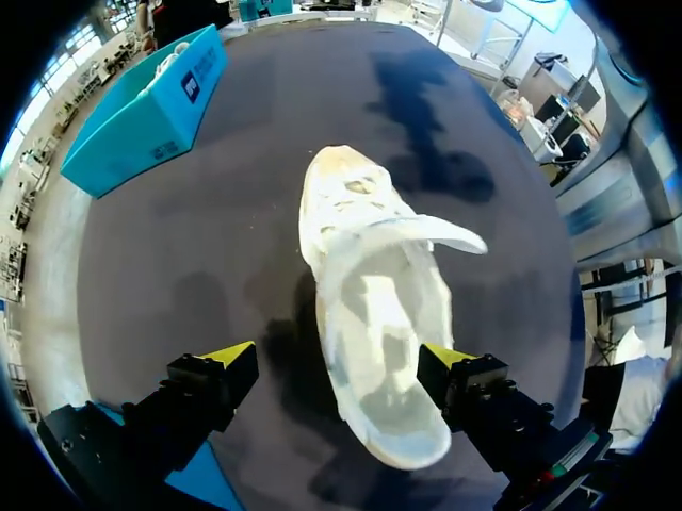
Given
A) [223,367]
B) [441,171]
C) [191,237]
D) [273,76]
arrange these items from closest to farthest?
1. [223,367]
2. [191,237]
3. [441,171]
4. [273,76]

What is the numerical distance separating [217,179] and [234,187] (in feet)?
0.116

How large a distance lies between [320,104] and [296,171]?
0.475ft

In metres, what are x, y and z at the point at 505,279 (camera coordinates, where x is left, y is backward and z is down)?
(-0.215, -0.232, 0.024)

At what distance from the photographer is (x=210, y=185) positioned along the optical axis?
254 mm

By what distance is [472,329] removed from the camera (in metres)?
0.217

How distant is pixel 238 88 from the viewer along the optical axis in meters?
0.314

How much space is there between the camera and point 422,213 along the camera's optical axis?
0.250 metres

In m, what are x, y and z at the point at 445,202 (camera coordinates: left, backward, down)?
(-0.135, -0.255, -0.073)

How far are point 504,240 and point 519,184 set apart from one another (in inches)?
5.14

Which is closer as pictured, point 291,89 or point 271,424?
point 271,424

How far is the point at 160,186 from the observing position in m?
0.255

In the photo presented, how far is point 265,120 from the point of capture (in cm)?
28.5

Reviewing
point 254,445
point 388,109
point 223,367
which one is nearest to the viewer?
point 223,367

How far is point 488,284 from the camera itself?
0.230m

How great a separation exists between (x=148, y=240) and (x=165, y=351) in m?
0.156

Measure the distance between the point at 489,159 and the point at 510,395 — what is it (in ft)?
1.212

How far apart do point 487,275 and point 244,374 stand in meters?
0.271

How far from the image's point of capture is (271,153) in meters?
0.267

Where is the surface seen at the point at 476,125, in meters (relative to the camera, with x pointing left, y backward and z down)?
(-0.256, -0.304, -0.253)

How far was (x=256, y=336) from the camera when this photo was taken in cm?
21.1

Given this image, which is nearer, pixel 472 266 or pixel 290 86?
pixel 472 266
